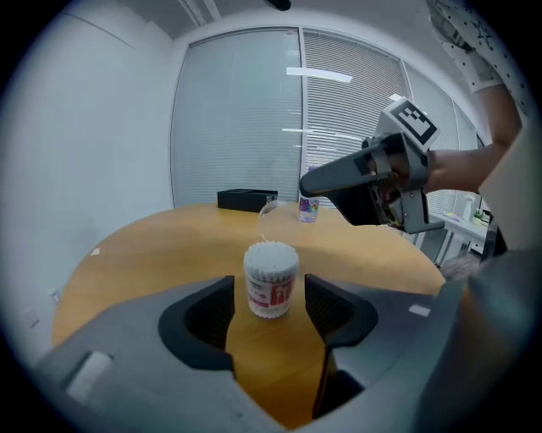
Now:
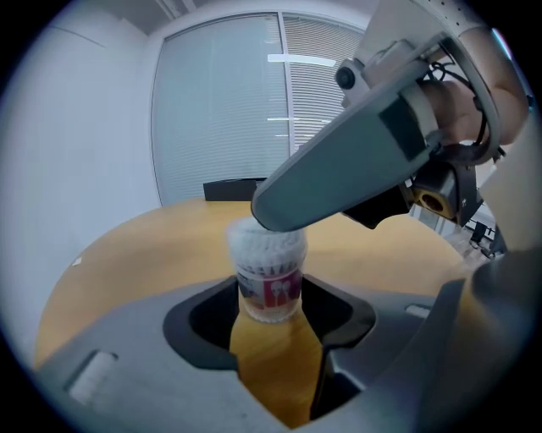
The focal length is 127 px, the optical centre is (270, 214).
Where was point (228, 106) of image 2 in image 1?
[245, 115]
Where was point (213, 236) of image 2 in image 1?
[225, 242]
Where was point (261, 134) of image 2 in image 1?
[274, 144]
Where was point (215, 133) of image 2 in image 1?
[231, 140]
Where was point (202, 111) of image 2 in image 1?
[220, 117]
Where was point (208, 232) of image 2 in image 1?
[221, 238]
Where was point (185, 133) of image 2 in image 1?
[202, 137]
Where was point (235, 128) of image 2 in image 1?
[251, 136]
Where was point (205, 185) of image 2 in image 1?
[219, 193]
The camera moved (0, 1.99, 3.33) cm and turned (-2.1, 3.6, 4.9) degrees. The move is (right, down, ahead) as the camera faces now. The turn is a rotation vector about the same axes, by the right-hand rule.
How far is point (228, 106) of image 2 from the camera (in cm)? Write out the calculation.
In image 1: (245, 115)
Lens distortion: too large to triangulate
Depth by eye ≈ 70.5 cm
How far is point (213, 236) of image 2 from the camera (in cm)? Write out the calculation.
In image 1: (225, 242)
Lens distortion: small
Corrected for the turn = (225, 242) rotated by (2.1, -3.6, -4.9) degrees = (219, 242)
Shift in x = 219 - 213 = 6 px, too small to triangulate
Depth by eye ≈ 24.8 cm
